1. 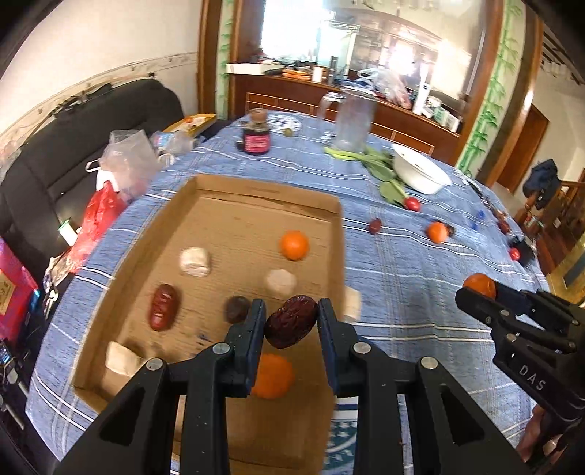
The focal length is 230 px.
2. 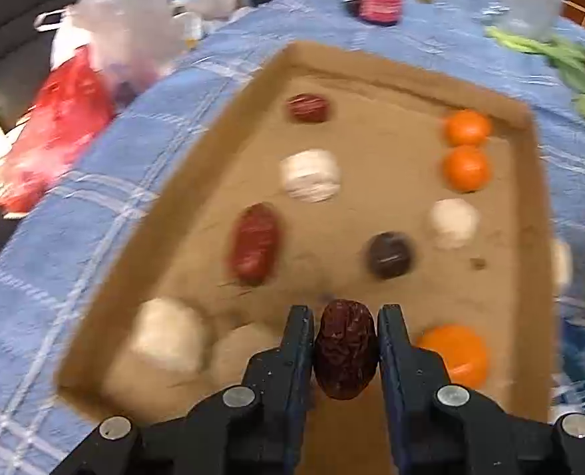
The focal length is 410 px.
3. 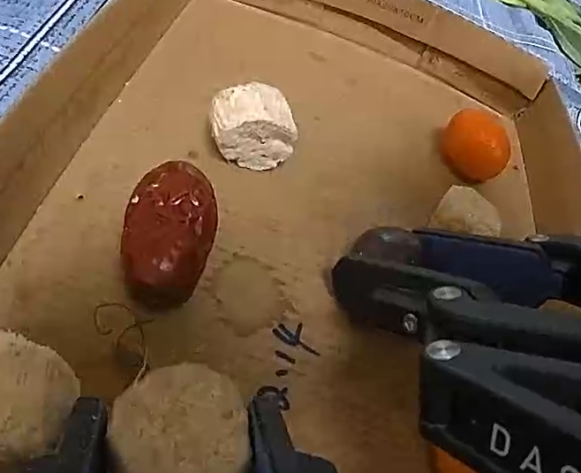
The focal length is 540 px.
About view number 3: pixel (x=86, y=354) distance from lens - 13.6 centimeters.
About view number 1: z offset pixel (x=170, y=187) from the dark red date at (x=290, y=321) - 19.4 centimeters.
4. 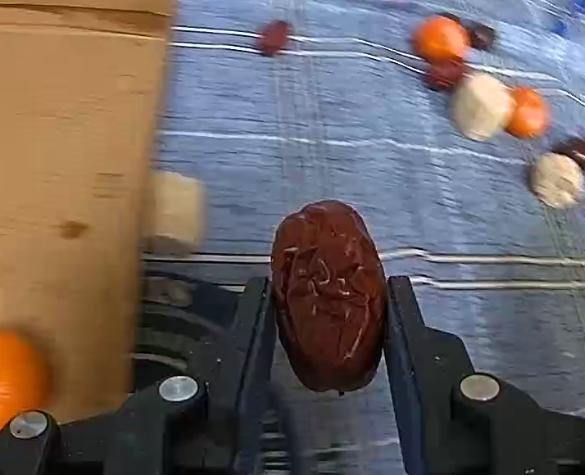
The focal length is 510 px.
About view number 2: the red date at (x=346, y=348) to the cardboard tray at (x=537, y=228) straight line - 17.6 centimeters.
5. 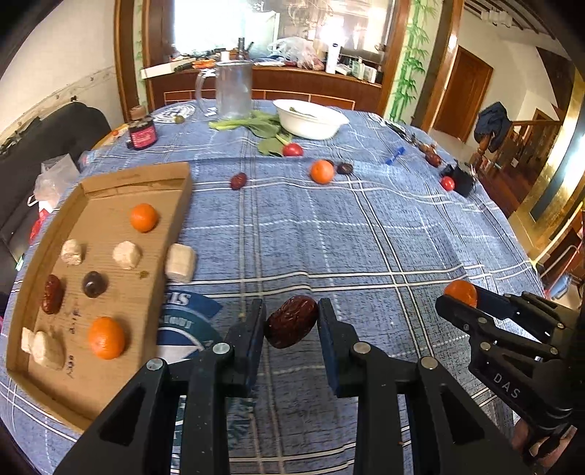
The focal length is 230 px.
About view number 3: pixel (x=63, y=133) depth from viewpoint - 16.7 centimeters.
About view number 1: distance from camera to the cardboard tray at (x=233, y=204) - 30.3 centimeters.
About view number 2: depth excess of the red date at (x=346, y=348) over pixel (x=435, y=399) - 3.5 centimeters.
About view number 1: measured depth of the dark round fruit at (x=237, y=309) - 18.3 centimeters.
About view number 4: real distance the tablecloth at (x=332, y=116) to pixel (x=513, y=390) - 22.1 centimeters.
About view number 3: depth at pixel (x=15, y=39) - 19.8 centimeters.
